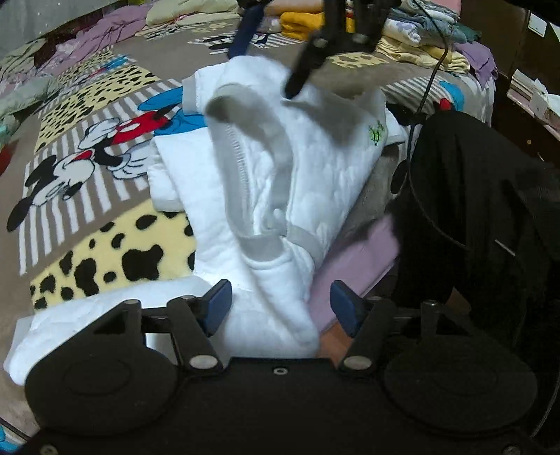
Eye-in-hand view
> how far away is the bedspread at pixel x=105, y=251 from the camera in this shot
In cm, please.
19.6 cm
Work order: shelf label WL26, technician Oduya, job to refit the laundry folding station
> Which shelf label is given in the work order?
The shelf label is WL26.
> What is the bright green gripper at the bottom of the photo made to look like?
The gripper at the bottom of the photo is black, not bright green.
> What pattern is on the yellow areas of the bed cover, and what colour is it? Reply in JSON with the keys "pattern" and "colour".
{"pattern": "spots", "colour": "black"}
> How far off is the cartoon mouse at pixel x=91, y=157 from whoever took this picture (cm)?
27.7 cm
> Depth estimate for the spot at x=231, y=36, please. In cm, please.
58.8 cm
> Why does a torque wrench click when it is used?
It clicks to tell the user that the set tightening torque has been reached.
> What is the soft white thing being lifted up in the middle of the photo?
It is a white piece of clothing with long sleeves.
